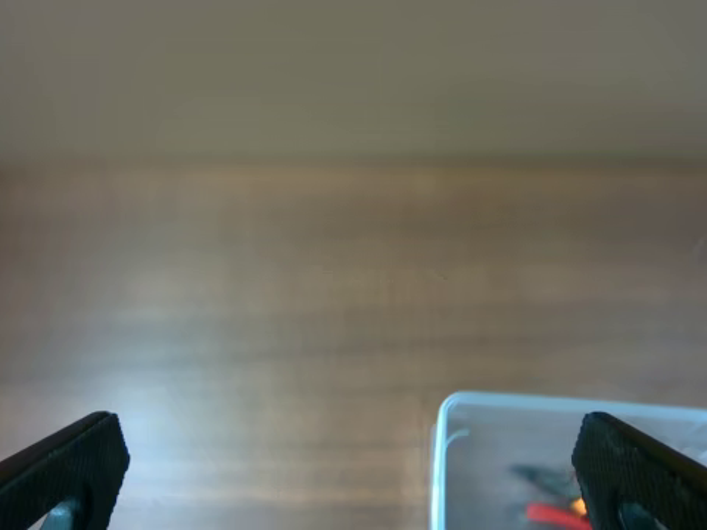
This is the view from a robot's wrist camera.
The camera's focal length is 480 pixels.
The spot at pixel 379,220 lies at roughly 0.552 m from the camera.
Looking at the spot at pixel 489,165 and the spot at pixel 690,49, the camera sits closer to the spot at pixel 690,49.
The distance between the lens and the spot at pixel 329,109 is 0.506 m.
In the comparison between the spot at pixel 308,227 and the spot at pixel 13,25, the closer to the camera is the spot at pixel 13,25.
